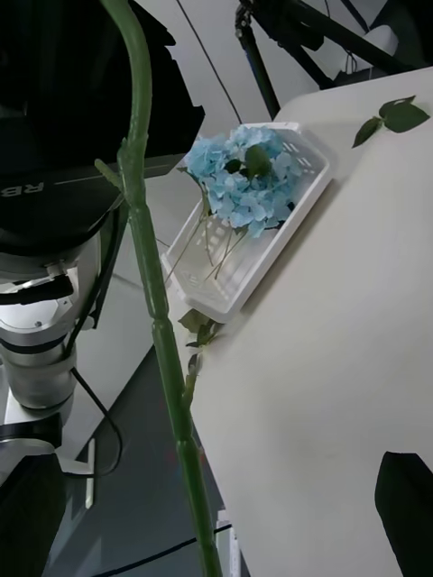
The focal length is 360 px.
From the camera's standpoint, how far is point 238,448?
536mm

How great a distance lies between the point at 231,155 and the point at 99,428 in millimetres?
2814

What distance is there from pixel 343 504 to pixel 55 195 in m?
0.413

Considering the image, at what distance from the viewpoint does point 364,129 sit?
614 mm

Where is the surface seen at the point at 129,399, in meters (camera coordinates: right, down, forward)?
(-0.633, 0.846, 2.714)

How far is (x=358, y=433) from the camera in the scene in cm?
39.5

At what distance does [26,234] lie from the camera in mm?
137

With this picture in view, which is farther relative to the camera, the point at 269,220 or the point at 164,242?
the point at 164,242

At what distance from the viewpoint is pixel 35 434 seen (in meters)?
0.352

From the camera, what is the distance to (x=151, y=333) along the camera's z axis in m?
2.618

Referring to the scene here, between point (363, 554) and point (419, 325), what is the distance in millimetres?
238

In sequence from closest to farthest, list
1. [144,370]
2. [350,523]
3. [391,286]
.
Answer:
[350,523] < [391,286] < [144,370]

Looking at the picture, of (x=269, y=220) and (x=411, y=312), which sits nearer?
(x=411, y=312)

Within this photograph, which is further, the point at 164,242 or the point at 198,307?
the point at 164,242

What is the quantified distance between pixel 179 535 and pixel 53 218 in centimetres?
196.0

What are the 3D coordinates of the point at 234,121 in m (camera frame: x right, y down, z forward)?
(0.130, -0.992, 2.076)

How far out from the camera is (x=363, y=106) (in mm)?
658

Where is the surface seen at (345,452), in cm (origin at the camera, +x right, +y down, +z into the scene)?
(15.1, 18.4, 39.7)

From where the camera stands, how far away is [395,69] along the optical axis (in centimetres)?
99.2

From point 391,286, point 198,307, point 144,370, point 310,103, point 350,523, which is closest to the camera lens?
point 350,523

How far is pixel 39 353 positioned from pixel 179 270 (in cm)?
49.2

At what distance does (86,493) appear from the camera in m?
2.583

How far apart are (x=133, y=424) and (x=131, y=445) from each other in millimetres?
153
